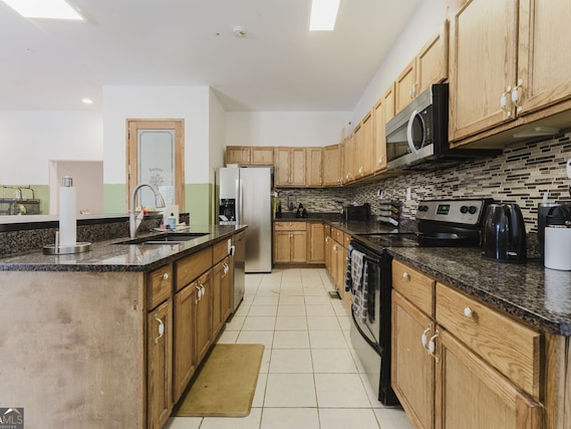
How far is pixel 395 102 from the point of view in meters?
2.45

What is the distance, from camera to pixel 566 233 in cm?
103

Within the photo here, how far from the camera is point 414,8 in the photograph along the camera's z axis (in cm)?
256

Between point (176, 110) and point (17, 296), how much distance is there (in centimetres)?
369

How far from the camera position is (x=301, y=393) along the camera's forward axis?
169 cm

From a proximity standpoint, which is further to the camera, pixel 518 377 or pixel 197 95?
pixel 197 95

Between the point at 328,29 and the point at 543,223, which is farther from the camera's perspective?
the point at 328,29

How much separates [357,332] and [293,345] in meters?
0.56

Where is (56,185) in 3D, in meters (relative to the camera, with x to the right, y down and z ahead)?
(-4.44, -0.56, 5.46)

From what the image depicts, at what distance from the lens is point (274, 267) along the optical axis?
502 centimetres

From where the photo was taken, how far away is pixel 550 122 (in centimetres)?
112

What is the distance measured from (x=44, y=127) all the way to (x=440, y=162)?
6660mm

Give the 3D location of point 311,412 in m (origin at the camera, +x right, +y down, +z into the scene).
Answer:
(0.14, 1.06, 1.54)

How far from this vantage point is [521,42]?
1.10m

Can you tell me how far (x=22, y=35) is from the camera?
9.66 ft

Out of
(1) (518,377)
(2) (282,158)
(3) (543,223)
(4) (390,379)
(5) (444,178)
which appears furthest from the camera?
(2) (282,158)

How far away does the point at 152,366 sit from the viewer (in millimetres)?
1174

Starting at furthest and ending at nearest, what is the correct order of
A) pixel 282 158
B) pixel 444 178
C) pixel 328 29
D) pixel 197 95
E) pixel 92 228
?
pixel 282 158, pixel 197 95, pixel 328 29, pixel 444 178, pixel 92 228

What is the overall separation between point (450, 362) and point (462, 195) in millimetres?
1374

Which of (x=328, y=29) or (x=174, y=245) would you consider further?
(x=328, y=29)

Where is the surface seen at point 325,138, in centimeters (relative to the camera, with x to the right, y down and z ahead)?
(74, -141, 528)

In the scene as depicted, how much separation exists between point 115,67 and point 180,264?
345 centimetres

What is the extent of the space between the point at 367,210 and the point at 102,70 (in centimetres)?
408
